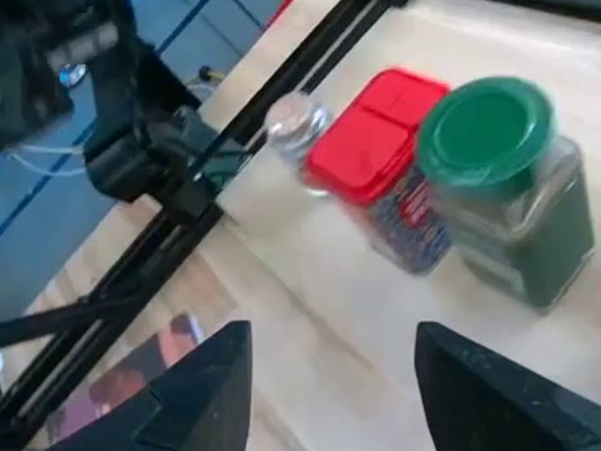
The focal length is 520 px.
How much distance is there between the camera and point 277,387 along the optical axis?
459 mm

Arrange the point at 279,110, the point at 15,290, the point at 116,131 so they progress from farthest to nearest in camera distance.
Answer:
the point at 15,290 → the point at 116,131 → the point at 279,110

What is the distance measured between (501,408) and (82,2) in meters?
0.36

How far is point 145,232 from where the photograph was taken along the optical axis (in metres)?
0.63

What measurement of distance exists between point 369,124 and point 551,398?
192 millimetres

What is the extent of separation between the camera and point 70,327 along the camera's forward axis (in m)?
0.55

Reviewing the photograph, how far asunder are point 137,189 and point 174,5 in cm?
256.3

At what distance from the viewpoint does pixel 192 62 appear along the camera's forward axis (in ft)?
7.95

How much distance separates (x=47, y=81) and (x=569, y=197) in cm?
29.9

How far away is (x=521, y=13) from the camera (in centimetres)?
52.7

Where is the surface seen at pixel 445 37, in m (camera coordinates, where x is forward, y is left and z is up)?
(0.563, -0.152, 0.197)

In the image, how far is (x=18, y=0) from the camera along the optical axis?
32.4 centimetres

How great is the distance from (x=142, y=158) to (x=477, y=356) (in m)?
0.46

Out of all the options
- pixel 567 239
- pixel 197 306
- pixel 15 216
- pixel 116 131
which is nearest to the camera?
pixel 567 239

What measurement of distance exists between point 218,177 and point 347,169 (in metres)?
0.39

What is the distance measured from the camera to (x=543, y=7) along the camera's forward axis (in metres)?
0.51

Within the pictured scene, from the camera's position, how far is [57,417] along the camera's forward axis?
0.57 m

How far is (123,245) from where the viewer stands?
0.67 metres

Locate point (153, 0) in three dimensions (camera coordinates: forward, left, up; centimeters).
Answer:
(295.0, 82.1, 125.0)

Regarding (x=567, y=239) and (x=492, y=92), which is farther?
(x=567, y=239)

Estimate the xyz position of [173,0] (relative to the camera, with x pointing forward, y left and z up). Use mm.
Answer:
(2829, 683, 1198)

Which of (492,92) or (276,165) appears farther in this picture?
(276,165)

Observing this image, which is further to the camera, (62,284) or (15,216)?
(15,216)
